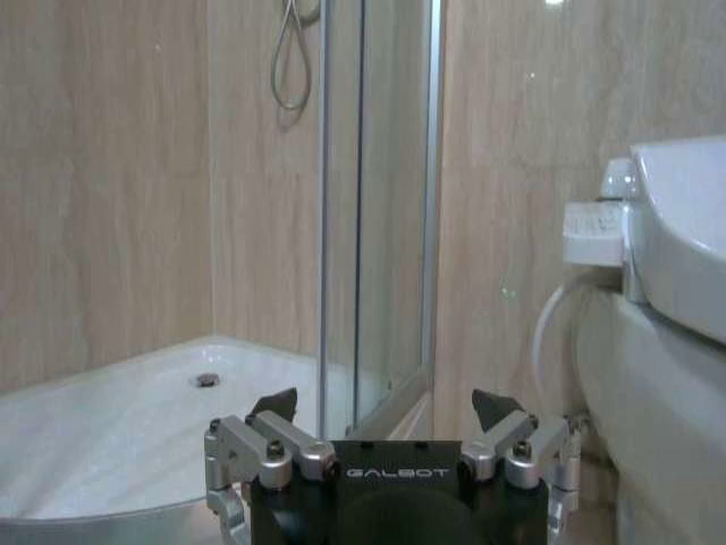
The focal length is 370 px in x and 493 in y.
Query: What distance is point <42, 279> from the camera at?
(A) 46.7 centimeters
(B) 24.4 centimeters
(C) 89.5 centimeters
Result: (C)
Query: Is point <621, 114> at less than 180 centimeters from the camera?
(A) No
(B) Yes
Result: (B)
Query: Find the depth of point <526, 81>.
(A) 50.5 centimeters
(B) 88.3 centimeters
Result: (B)
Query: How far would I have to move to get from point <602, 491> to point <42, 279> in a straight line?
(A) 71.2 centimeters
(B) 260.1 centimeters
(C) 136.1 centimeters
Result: (C)
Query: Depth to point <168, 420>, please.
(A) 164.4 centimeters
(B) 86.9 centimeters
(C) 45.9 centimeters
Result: (B)
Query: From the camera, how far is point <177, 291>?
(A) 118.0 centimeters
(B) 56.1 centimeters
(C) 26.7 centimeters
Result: (A)
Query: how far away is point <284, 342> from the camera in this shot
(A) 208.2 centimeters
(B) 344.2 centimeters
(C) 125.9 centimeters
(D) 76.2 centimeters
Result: (C)
